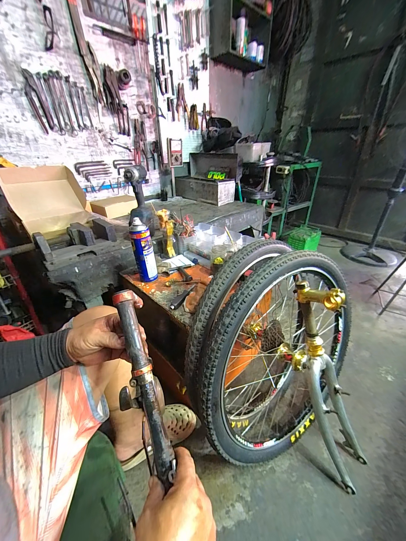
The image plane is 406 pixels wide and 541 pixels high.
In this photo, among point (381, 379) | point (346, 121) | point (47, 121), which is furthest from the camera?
point (346, 121)

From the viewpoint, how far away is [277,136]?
2.317 metres

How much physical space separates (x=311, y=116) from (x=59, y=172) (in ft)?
7.288

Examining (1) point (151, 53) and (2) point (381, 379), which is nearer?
(2) point (381, 379)

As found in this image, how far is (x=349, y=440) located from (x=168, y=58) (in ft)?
6.866

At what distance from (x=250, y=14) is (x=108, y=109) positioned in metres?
1.226

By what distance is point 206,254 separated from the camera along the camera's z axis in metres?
0.880

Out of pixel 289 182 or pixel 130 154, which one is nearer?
pixel 130 154

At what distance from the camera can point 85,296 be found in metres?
0.765

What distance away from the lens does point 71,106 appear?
1.089 m

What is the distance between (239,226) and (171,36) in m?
1.241

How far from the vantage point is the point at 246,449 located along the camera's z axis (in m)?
0.585

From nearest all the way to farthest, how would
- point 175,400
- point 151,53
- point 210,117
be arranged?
1. point 175,400
2. point 151,53
3. point 210,117

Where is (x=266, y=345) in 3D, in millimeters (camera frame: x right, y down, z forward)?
(207, 247, 687)

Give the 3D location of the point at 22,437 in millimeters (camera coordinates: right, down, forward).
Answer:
(-284, 264, 332)

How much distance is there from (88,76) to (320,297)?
58.61 inches

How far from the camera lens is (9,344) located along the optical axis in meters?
0.355

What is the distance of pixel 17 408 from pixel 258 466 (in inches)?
28.13

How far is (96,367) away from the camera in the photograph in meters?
0.446

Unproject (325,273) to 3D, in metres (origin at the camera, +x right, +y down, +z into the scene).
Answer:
(0.373, 0.011, 0.639)

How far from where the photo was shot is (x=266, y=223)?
1.733 m

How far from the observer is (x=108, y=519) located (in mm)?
380

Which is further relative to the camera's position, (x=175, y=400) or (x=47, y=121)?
(x=47, y=121)
